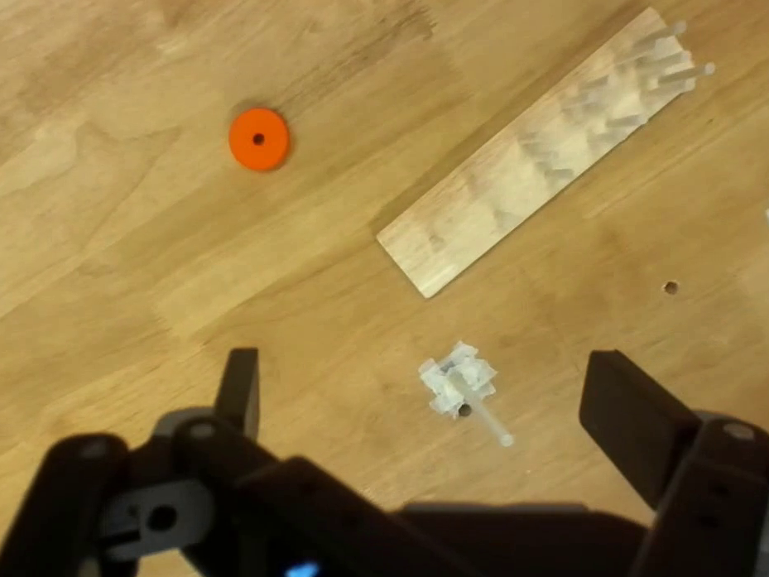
Can you estimate how long the pale wooden block is? Answer in cm. Reply in plain English.
Answer:
The length of the pale wooden block is about 21.3 cm.
How wide is the pale wooden block, for grasping purposes? Answer in cm. Reply in plain English.
Answer:
Side to side, the width of the pale wooden block is about 5.4 cm.
